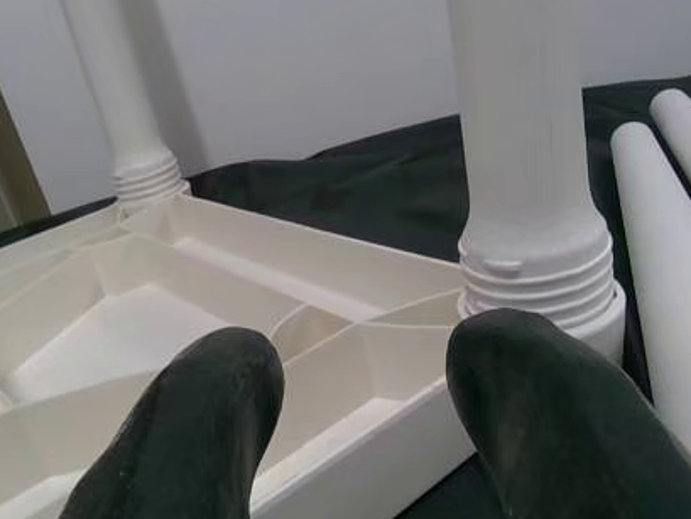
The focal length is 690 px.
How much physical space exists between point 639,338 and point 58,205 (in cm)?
46.2

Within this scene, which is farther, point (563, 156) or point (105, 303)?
point (105, 303)

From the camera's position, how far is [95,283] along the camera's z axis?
0.38 meters

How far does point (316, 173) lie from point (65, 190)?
215mm

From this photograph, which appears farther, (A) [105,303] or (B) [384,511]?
(A) [105,303]

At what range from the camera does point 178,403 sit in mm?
73

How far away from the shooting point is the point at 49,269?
1.274 ft

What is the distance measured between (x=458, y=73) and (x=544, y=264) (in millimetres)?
59

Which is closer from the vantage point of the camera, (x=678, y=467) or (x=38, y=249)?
(x=678, y=467)

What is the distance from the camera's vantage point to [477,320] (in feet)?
0.33

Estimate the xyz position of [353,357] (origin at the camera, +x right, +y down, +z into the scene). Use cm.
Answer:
(0.3, 3.2, 22.3)

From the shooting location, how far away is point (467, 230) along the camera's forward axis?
0.700ft

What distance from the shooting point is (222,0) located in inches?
19.26

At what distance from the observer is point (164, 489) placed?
2.48 inches

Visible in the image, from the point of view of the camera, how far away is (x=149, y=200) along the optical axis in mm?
472

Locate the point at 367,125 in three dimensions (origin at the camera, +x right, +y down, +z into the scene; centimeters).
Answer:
(1.6, -10.0, 51.7)

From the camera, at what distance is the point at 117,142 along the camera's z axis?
1.583 ft

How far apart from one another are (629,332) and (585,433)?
17.4cm

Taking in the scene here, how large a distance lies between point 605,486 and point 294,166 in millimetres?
447

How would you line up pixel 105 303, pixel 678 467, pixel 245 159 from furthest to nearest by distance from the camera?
1. pixel 245 159
2. pixel 105 303
3. pixel 678 467

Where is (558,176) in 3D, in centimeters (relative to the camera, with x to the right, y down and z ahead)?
(5.9, -2.3, 19.4)

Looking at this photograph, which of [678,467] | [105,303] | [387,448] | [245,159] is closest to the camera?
[678,467]

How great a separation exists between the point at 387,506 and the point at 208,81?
39.9cm
